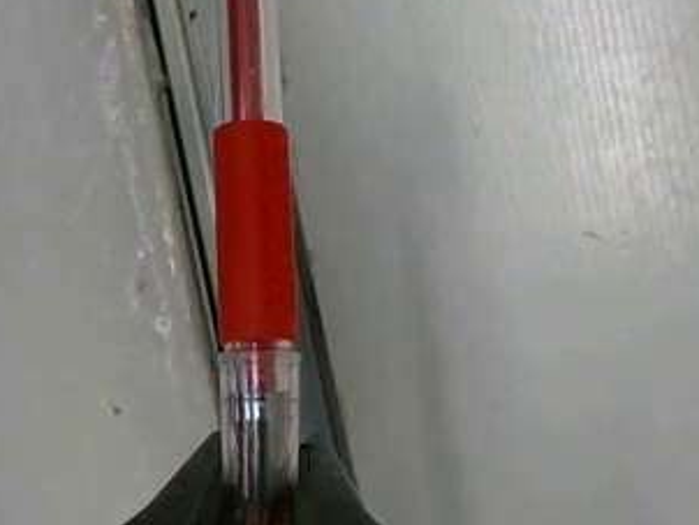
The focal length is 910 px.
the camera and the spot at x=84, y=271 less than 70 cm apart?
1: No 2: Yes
2
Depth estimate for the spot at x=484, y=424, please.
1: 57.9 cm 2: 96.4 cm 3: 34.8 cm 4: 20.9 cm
3
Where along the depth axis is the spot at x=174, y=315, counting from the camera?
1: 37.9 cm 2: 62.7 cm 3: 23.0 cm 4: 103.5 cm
1
